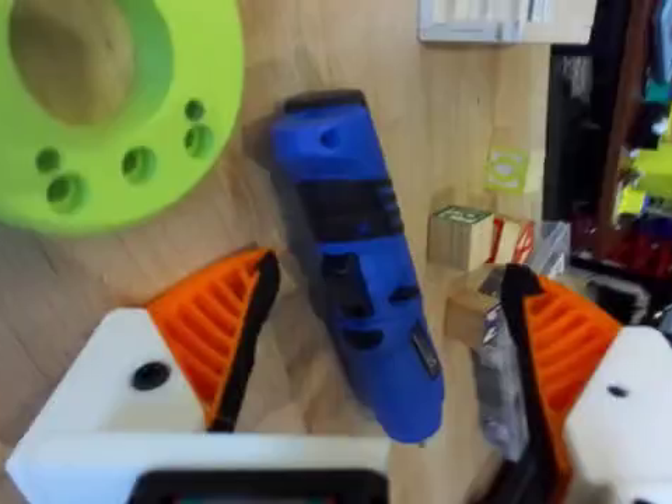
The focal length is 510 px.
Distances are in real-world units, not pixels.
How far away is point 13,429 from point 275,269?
0.093 m

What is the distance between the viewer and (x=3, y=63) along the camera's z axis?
112 millimetres

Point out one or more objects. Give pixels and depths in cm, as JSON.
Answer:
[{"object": "disc", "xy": [79, 98], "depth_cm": 13.9}, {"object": "blue screwdriver", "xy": [359, 273], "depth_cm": 20.0}]

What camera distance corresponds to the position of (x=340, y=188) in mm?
182

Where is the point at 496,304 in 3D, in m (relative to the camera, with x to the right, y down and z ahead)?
(0.109, 0.036, 0.342)

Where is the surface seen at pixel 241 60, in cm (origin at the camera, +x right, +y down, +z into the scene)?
(-2.8, -5.7, 15.4)

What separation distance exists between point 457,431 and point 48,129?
391 millimetres

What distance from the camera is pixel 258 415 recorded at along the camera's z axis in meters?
0.231

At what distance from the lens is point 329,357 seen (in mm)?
261

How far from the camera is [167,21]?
134 mm

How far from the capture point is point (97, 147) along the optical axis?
0.427 feet

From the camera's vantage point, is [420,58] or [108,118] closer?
[108,118]

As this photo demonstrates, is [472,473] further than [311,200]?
Yes

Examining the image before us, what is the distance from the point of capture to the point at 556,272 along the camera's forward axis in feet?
1.375

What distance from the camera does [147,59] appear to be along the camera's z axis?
0.140 meters

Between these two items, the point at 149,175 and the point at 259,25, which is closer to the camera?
the point at 149,175

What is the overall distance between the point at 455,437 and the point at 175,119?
1.221ft

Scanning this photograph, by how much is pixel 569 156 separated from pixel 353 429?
3286 mm
